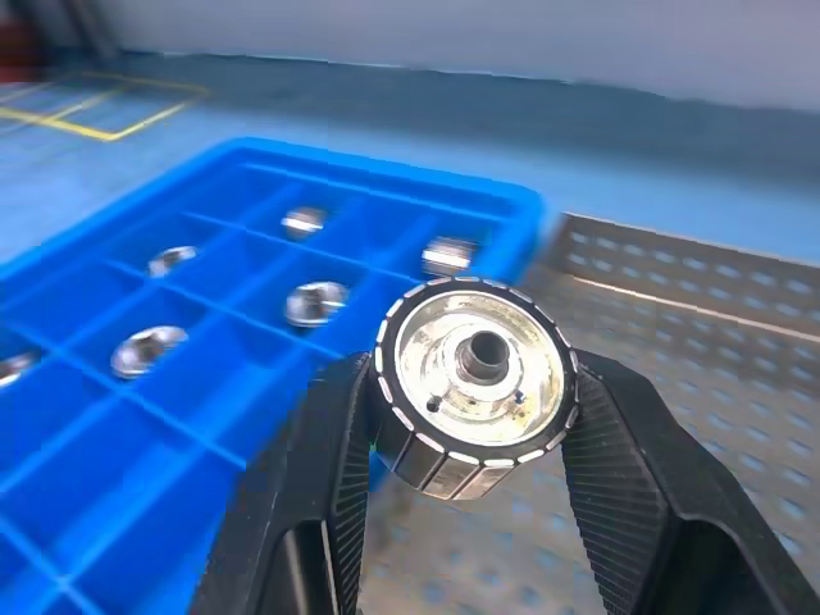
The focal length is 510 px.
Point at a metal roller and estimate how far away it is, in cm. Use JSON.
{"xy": [474, 372], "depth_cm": 8.8}
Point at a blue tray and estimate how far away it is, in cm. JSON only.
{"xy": [121, 470], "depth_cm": 21.9}
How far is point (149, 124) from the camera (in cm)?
62.9
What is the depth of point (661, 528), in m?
0.060
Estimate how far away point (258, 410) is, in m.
0.208
